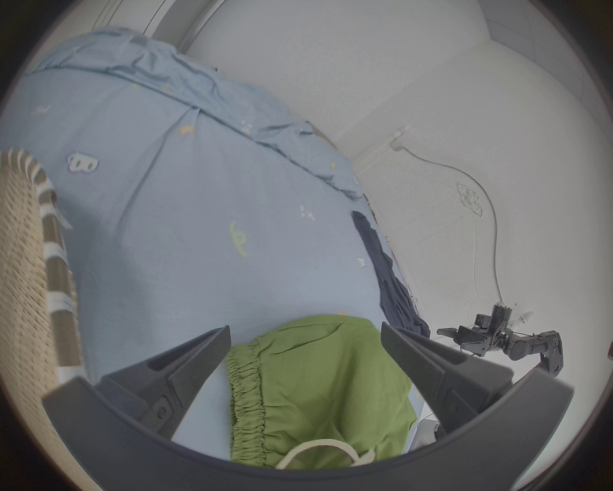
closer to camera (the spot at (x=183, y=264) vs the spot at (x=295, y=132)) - The spot at (x=183, y=264)
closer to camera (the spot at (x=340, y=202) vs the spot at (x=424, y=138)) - The spot at (x=340, y=202)
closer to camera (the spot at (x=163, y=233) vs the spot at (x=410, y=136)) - The spot at (x=163, y=233)
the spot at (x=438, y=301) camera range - 27.7 inches
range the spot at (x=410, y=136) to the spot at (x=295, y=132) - 38.4 inches
